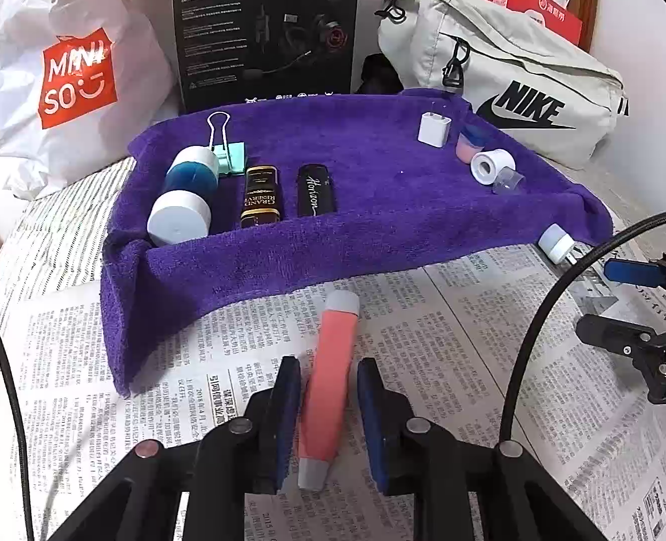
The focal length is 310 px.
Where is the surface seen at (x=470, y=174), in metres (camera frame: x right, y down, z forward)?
(0.122, -0.087, 0.246)

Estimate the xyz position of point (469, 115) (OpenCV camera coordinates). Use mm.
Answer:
(152, -176, 289)

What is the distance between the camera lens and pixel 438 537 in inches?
1.53

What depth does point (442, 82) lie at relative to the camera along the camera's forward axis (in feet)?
0.930

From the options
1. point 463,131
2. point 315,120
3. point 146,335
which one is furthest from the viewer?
point 315,120

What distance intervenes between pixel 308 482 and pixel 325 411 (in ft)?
0.092

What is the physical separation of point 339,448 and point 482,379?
0.235 ft

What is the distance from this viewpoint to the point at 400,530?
0.256ft

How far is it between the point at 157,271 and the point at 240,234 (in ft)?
0.131

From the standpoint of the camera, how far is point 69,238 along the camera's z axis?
0.180 m

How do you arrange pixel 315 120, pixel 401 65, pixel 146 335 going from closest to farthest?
pixel 146 335, pixel 315 120, pixel 401 65

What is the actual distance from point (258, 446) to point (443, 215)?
132 millimetres

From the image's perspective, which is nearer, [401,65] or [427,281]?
[427,281]

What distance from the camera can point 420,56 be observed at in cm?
29.5

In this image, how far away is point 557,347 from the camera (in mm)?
133

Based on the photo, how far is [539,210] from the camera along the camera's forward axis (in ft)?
0.558

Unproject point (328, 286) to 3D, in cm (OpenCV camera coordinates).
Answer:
(-0.2, 0.8, 15.6)

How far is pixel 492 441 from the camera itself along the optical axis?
102mm

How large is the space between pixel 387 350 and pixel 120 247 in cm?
12.7

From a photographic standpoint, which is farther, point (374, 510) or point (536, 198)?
point (536, 198)

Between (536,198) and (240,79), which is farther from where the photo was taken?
(240,79)

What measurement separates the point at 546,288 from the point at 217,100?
37.2cm

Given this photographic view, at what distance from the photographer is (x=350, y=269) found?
15.5 cm
